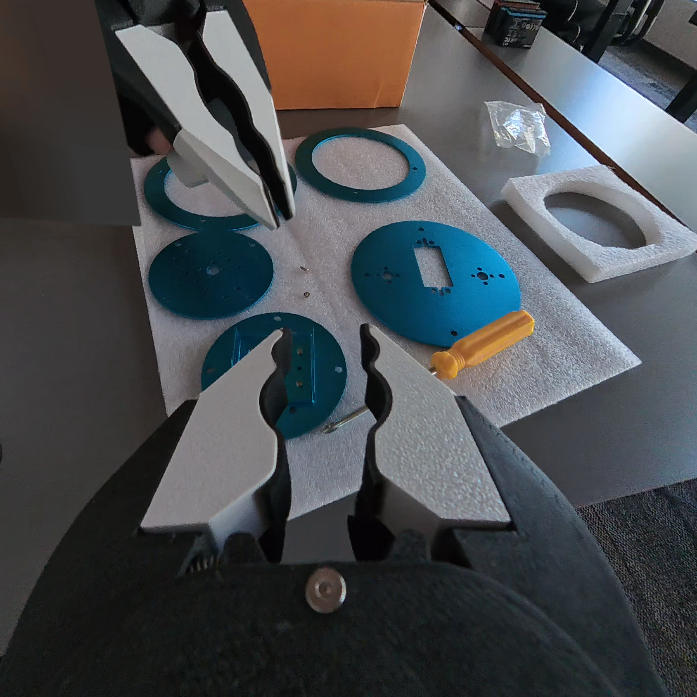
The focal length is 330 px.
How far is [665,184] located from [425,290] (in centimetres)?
32.1

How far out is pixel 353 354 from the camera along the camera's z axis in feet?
0.659

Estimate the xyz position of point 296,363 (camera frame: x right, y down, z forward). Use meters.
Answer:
(-0.030, 0.010, 0.186)

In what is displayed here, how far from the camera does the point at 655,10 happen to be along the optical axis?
169.3 centimetres

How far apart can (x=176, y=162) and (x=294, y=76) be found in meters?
0.217

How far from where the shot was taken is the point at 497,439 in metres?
0.082

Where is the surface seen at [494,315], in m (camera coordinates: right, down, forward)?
(0.097, -0.021, 0.230)

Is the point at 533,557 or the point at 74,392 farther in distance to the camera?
the point at 74,392

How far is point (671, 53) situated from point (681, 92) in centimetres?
223.2

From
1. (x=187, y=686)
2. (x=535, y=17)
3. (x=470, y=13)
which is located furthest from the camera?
(x=470, y=13)

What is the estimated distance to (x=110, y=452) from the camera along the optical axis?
0.511 ft

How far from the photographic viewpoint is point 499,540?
0.200 ft

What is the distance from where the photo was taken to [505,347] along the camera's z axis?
20.4 cm

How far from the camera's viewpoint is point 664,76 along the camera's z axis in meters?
2.645

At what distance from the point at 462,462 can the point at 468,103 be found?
481 mm

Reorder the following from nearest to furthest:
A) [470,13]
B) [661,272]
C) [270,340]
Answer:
1. [270,340]
2. [661,272]
3. [470,13]

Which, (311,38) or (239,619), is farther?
(311,38)

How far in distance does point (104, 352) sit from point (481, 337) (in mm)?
218

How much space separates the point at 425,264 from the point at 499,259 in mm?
59

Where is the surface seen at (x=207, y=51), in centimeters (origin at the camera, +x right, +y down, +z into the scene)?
(-7.1, -14.7, 16.7)

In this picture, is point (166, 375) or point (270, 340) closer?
point (270, 340)

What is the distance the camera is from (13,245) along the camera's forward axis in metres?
0.218

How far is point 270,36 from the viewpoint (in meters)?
0.304
